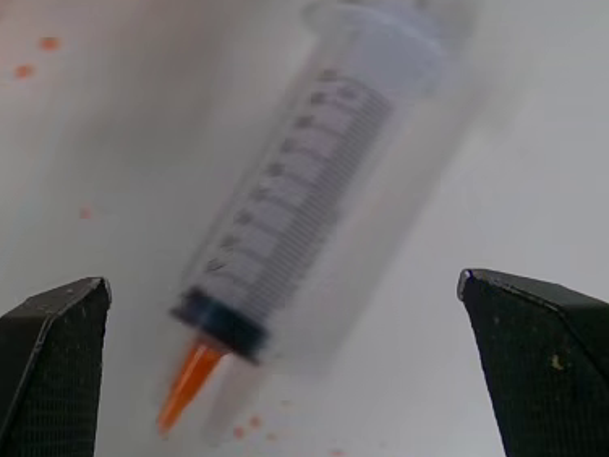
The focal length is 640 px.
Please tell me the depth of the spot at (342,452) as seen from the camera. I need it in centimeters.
23.2cm
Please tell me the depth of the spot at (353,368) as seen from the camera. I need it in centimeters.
23.5cm
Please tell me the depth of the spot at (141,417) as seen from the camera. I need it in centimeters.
22.0cm
